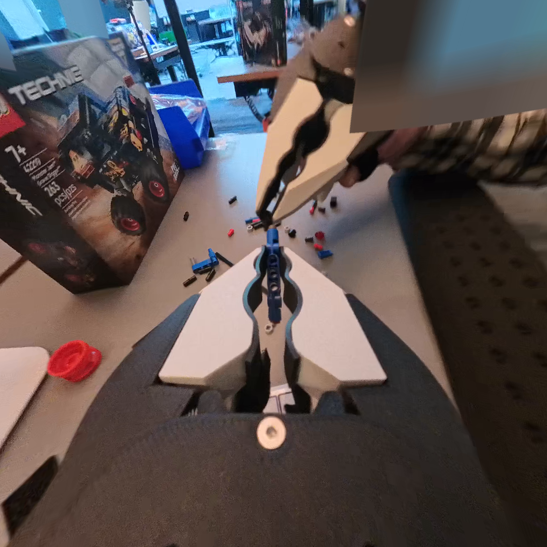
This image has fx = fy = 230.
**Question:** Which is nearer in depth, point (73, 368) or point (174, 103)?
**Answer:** Point (73, 368).

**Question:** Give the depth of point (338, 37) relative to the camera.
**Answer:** 16 cm.

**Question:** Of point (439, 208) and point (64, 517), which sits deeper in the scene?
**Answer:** Point (439, 208).

